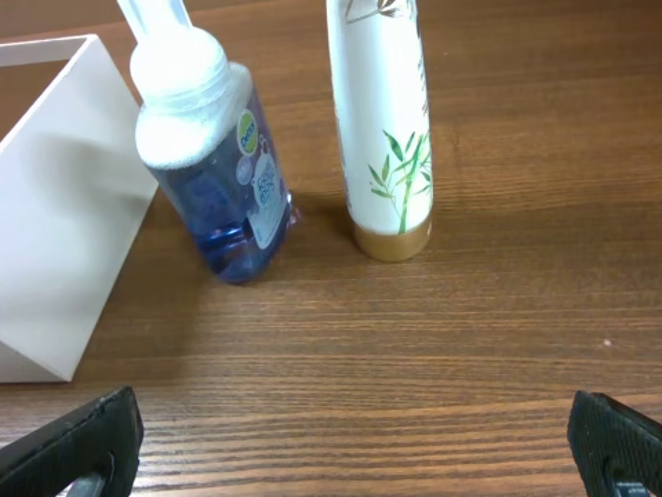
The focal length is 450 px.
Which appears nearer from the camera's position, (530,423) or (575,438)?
(575,438)

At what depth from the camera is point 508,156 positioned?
1.005 ft

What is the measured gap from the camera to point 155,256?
30.3 centimetres

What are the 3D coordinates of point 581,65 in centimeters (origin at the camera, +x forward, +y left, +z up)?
(36.1, -21.3, 15.5)

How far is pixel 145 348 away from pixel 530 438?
8.08 inches

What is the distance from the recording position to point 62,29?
581mm

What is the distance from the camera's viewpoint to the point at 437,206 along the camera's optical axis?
288mm

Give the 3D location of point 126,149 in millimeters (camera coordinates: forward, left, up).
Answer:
(310, 136, 66)

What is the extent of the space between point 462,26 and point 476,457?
400mm

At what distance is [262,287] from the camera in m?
0.271

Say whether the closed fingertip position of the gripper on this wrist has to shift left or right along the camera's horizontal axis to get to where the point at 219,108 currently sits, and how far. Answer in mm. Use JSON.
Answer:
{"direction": "left", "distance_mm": 58}

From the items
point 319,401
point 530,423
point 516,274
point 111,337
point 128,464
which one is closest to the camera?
point 128,464

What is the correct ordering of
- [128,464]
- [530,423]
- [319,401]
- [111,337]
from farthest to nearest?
[111,337] > [319,401] > [530,423] > [128,464]

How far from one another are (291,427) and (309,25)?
42.3 cm

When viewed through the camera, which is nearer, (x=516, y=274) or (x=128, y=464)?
(x=128, y=464)

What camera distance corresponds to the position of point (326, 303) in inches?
10.08

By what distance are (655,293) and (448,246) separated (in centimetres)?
11.2

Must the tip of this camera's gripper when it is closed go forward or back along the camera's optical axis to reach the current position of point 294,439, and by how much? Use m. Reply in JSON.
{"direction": "forward", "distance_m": 0.117}

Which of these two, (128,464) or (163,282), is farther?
(163,282)

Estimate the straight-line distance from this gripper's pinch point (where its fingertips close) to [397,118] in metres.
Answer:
0.136

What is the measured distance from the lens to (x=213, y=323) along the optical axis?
0.261 metres

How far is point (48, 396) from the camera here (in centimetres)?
25.0

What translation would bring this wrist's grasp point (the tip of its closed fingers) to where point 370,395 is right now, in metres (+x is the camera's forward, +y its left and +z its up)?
(0.123, -0.012, -0.037)

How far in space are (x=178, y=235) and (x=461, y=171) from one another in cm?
19.8

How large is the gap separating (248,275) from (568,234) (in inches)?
7.58

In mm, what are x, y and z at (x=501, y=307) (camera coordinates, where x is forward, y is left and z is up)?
(234, -92, -32)

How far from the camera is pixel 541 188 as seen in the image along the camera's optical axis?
282mm
